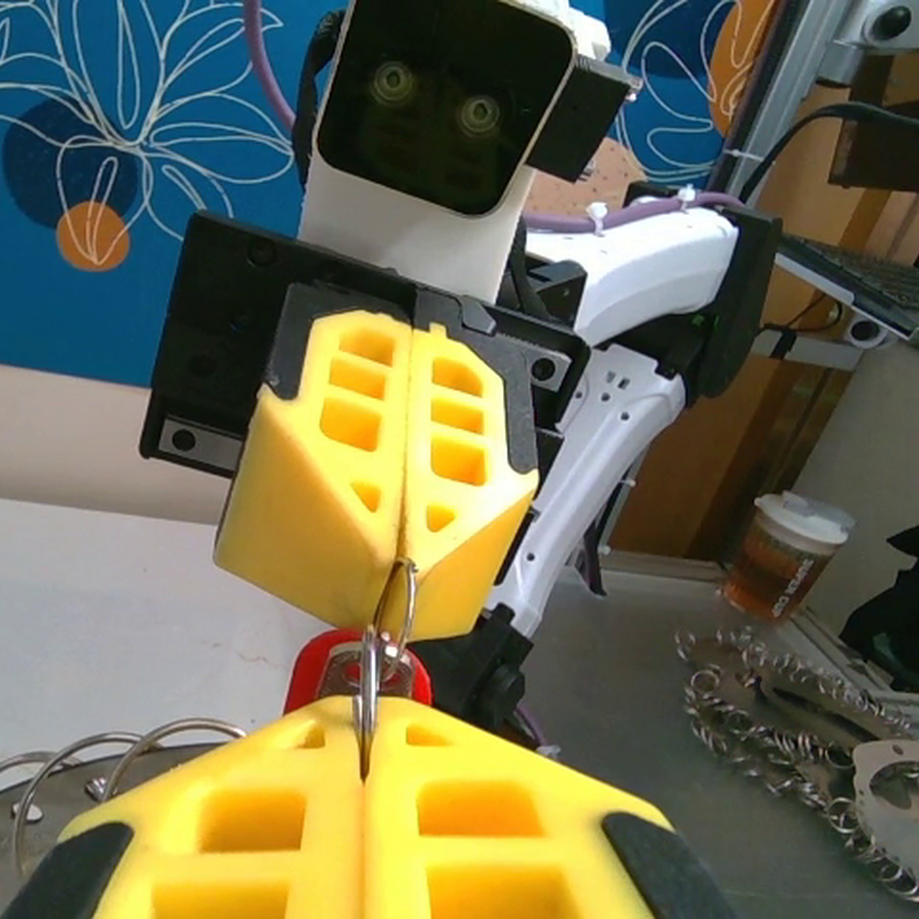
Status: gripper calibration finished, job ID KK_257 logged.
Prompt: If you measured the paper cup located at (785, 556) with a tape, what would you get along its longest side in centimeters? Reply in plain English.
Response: Based on the photo, the length of the paper cup located at (785, 556) is estimated at 13.9 cm.

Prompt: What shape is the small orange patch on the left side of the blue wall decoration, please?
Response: The orange patch is round, like a circle.

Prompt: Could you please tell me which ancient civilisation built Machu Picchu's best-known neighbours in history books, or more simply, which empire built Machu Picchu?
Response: Machu Picchu was built by the Inca Empire.

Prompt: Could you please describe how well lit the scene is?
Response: The scene is well lit, with bright light falling on the pale surface at the left.

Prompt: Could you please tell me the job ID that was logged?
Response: KK_257

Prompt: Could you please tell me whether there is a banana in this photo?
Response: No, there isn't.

